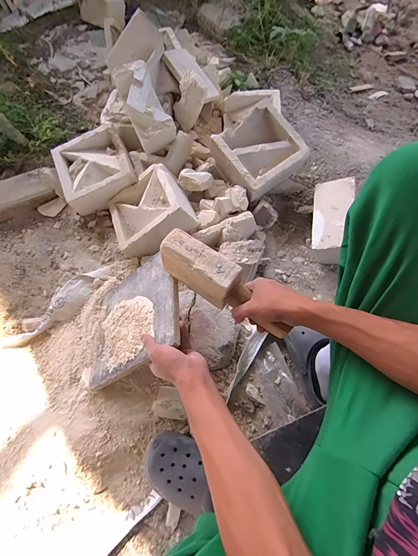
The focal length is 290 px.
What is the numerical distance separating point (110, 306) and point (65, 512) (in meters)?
0.416

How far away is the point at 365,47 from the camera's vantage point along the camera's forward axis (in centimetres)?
147.2

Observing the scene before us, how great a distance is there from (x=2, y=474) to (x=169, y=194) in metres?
0.710

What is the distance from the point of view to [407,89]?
4.403 feet

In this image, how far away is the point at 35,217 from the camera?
866 millimetres

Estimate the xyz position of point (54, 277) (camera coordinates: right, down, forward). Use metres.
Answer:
(-0.425, -0.002, 0.794)

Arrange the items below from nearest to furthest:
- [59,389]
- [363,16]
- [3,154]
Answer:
1. [59,389]
2. [3,154]
3. [363,16]

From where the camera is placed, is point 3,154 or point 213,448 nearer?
point 213,448

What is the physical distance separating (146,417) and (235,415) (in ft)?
0.648

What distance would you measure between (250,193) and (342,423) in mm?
596

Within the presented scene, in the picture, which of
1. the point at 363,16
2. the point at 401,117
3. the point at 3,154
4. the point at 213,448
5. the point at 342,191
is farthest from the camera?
the point at 363,16

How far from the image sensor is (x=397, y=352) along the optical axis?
1.115 feet

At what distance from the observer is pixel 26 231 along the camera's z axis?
860 millimetres

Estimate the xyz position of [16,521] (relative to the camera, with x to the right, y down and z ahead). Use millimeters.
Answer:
(-382, 483, 571)

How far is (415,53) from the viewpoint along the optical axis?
1471 millimetres

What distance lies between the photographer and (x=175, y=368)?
0.439m

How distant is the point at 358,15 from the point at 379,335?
1.904 m

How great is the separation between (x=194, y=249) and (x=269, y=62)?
99.2 centimetres

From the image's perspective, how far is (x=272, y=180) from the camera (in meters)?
0.768

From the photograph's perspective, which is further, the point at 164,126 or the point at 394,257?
the point at 164,126

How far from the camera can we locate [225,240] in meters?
0.752

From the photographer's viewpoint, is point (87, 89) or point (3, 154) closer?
point (3, 154)

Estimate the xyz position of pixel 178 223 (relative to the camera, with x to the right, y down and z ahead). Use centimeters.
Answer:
(-7.8, -13.9, 73.1)
